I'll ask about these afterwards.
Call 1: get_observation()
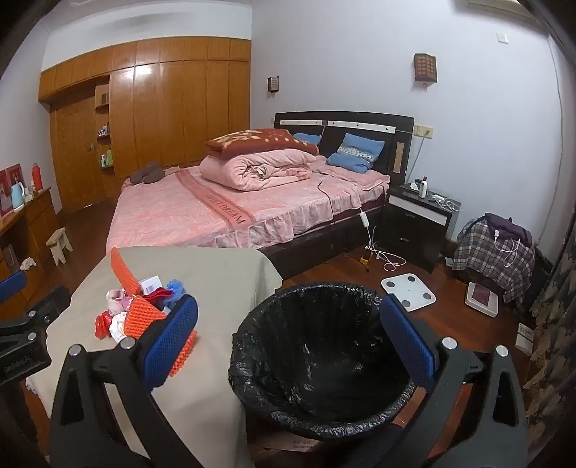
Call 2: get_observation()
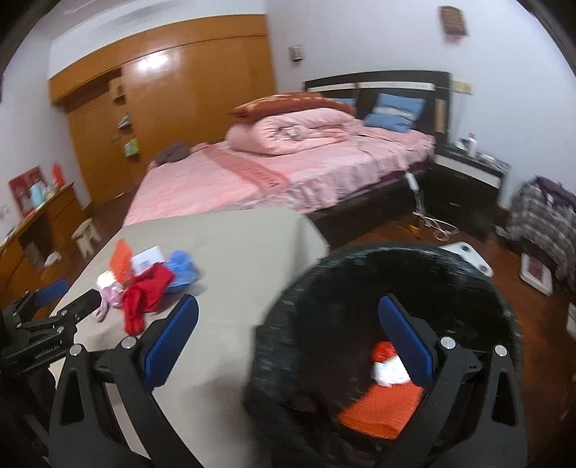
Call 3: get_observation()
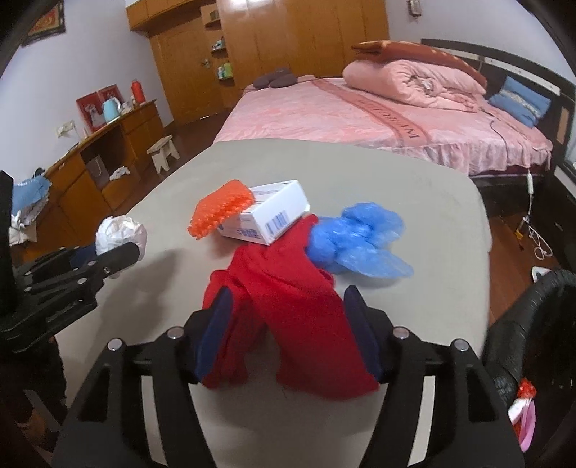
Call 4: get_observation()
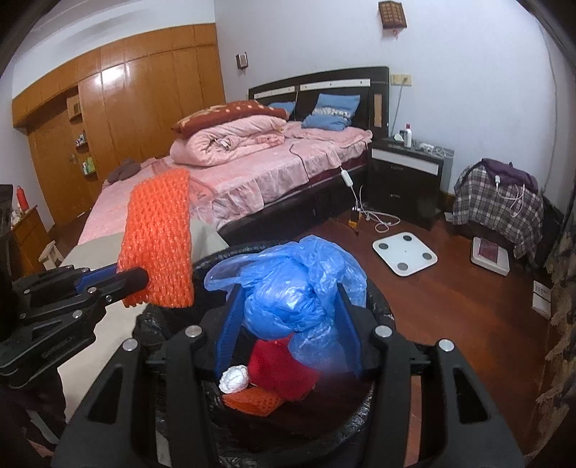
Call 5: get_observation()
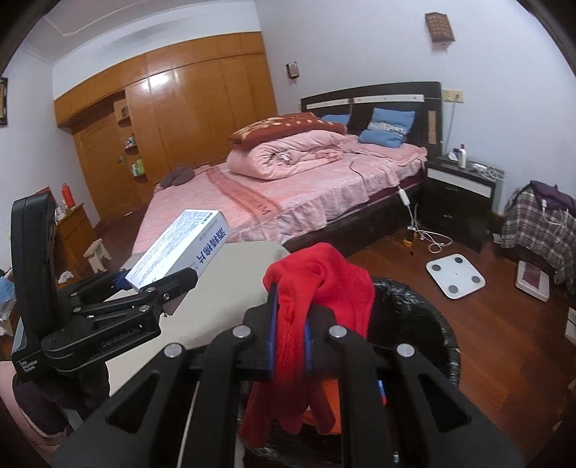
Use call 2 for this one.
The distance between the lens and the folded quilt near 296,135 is 3.7 feet.
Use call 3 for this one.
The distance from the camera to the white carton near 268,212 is 0.6 feet.
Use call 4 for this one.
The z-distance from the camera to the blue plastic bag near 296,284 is 0.4 feet.
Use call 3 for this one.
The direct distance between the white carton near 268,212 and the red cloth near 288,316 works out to 0.3 feet.
